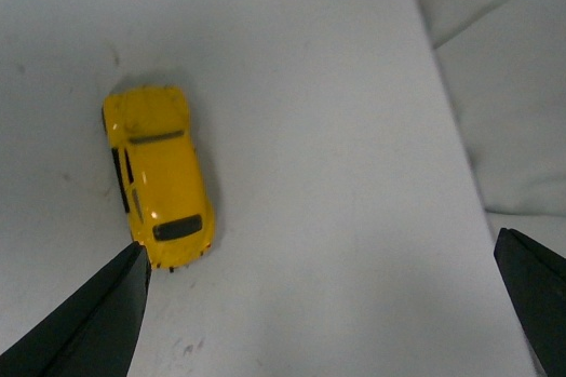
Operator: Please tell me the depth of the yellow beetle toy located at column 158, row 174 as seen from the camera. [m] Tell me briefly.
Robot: Somewhere near 0.215 m.
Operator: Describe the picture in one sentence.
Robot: A small yellow toy car sits on a pale, slightly marked surface, with dark gripper fingers at the lower corners and grey cushion-like material at the right.
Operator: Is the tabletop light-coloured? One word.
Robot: Yes
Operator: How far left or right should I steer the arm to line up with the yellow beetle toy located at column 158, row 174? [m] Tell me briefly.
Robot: 0.064 m left, approximately.
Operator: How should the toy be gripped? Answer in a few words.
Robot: Gently, across its narrow sides.
